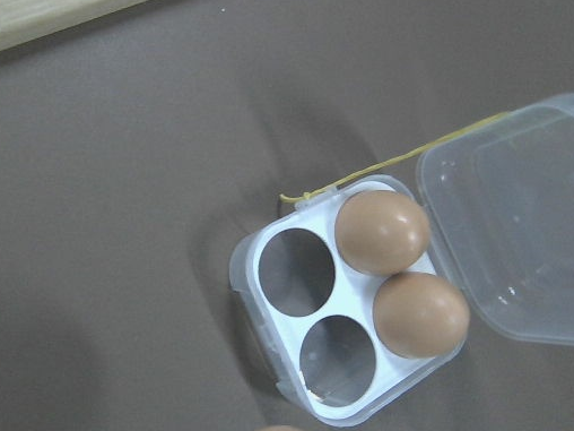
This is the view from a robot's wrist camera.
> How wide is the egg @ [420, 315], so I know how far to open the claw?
1.8 inches.
